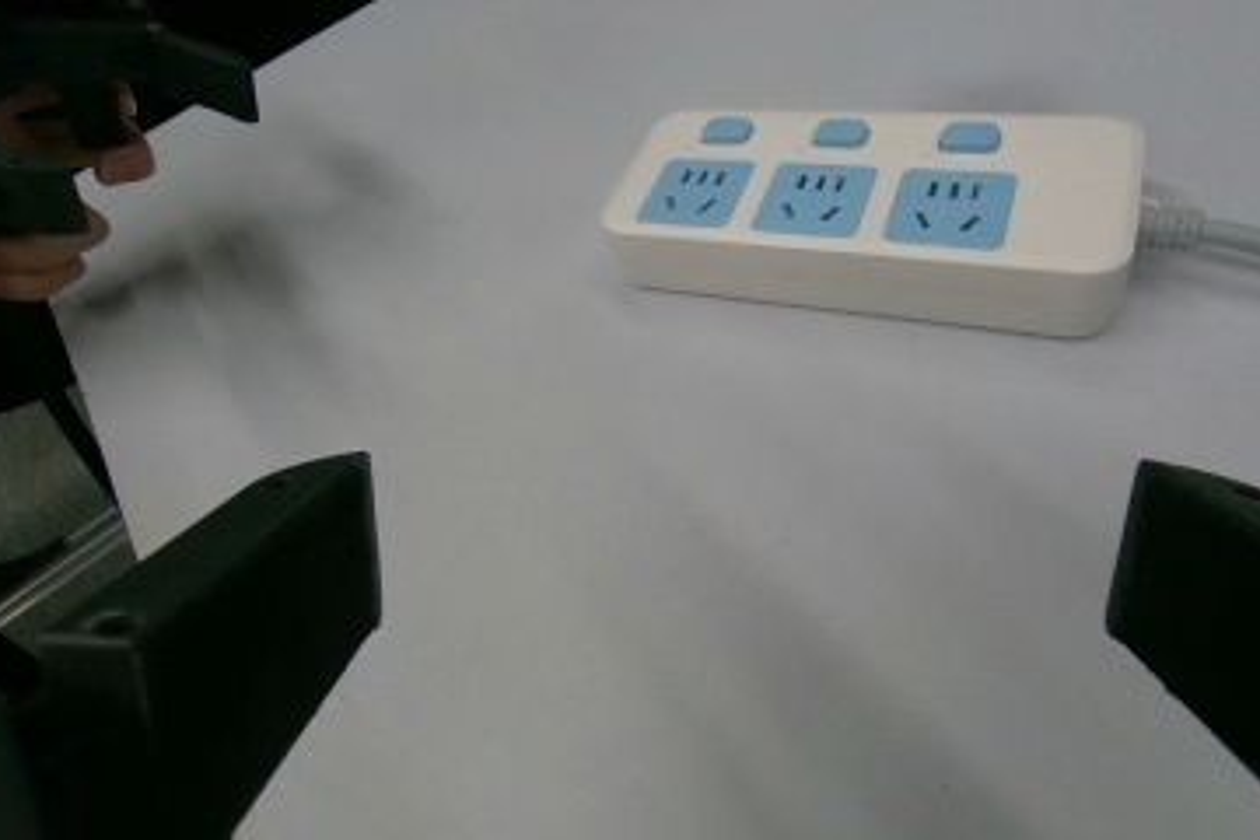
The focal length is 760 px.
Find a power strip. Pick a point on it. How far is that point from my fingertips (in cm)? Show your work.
Where the fingertips would meet: at (724, 464), depth ≈ 11.2 cm
Power strip: at (925, 218), depth ≈ 22.9 cm
Forward = object depth − fingertip depth = 22.9 − 11.2 = 11.7 cm
Right of the fingertips ≈ 7.0 cm
Down from the fingertips ≈ -6.7 cm
Distance = √(forward² + right² + down²) = √(11.7² + 7.0² + (-6.7)²) = 15.2 cm
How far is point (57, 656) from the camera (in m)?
0.056
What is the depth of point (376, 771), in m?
0.207
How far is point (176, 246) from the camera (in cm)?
39.5
